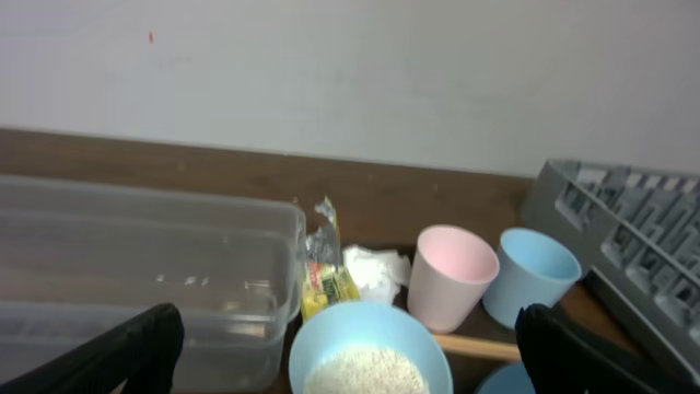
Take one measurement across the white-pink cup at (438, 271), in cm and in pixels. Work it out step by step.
Actual span ≈ 6.8 cm
Opposite edges: (415, 255), (478, 300)
Span in the image = √((478 - 415)² + (300 - 255)²) = 77 px
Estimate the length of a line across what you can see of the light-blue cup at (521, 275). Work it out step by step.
Actual span ≈ 10.1 cm
Opposite edges: (488, 311), (555, 240)
Span in the image = √((555 - 488)² + (311 - 240)²) = 98 px
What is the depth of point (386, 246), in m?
0.45
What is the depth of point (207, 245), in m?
0.34
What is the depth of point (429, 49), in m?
0.56
